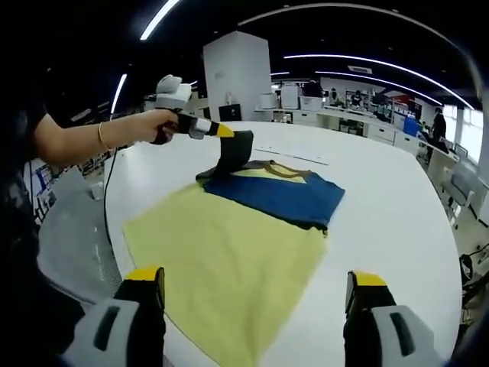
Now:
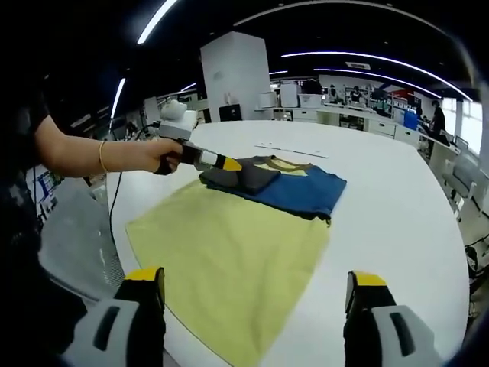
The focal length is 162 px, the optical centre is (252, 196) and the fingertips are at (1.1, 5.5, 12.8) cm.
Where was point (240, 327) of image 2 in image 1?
[235, 333]
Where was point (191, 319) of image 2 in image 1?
[186, 323]
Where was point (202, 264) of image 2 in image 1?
[198, 269]
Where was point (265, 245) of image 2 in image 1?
[261, 254]
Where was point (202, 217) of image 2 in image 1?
[199, 221]
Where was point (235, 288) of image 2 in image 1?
[231, 295]
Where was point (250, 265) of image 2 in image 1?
[246, 272]
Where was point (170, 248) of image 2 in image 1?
[167, 250]
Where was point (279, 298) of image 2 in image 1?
[274, 307]
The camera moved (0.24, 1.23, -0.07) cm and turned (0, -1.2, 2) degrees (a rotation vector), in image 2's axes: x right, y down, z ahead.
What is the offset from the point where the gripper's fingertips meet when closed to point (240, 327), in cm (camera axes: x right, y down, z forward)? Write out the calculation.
In image 1: (235, 333)
Lens distortion: too large to triangulate
Depth ≈ 13.0 cm
Right of the camera ≈ -1.2 cm
Down from the camera ≈ 13.9 cm
Offset = (right, down, depth) − fingertips = (-1.2, 13.9, 13.0) − (1.1, 5.5, 12.8) = (-2.3, 8.4, 0.2) cm
Between the fingers? no
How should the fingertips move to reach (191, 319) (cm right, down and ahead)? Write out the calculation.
In image 1: (186, 323)
Lens distortion: too large to triangulate
Depth ≈ 13.9 cm
Right of the camera ≈ -7.1 cm
Down from the camera ≈ 14.3 cm
Offset = (right, down, depth) − fingertips = (-7.1, 14.3, 13.9) − (1.1, 5.5, 12.8) = (-8.2, 8.8, 1.1) cm
Between the fingers? no
